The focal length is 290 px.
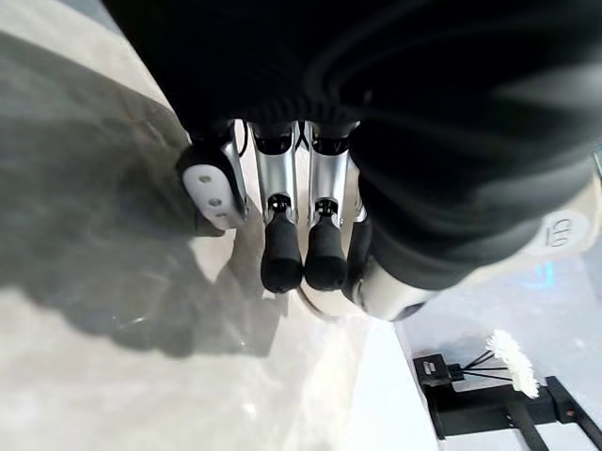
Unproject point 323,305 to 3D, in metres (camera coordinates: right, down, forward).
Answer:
(0.011, 0.046, 0.218)

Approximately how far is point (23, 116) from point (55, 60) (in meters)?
0.030

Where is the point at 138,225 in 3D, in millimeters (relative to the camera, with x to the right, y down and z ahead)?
(-62, -7, 109)

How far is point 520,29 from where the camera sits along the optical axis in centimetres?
4.0

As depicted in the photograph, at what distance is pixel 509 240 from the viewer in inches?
2.61

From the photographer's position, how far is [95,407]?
0.261 ft

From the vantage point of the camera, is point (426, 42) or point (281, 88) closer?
point (426, 42)

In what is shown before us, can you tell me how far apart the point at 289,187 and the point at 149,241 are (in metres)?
0.067

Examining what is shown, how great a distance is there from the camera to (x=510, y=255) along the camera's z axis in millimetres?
72

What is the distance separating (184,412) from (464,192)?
0.347 ft

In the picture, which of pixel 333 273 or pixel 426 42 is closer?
pixel 426 42

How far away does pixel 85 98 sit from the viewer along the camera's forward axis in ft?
0.352

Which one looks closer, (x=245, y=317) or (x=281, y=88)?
(x=281, y=88)

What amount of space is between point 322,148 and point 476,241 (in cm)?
8.3

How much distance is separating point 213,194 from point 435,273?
82 mm

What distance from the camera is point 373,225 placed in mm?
85

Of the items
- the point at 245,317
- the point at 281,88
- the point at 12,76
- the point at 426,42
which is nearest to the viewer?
the point at 426,42

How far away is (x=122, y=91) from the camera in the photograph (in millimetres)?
122

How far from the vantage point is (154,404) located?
3.63 inches

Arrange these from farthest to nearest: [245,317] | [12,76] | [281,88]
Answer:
[245,317] → [12,76] → [281,88]

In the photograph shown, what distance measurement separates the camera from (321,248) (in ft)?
0.440

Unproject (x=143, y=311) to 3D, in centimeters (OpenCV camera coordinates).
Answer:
(-5.5, 2.3, 10.0)

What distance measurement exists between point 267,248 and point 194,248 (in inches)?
1.24
